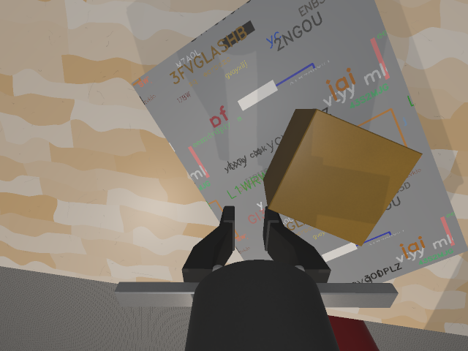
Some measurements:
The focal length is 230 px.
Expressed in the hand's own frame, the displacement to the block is 1.6 inches to the right, 1.8 inches up and 0.7 inches back.
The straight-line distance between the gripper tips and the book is 3.2 inches.
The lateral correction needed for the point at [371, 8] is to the right.
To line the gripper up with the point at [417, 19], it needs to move 4.9 inches to the right.
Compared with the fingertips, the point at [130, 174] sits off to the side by 4.3 inches to the left.
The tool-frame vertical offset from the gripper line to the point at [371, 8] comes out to 4.9 inches up.
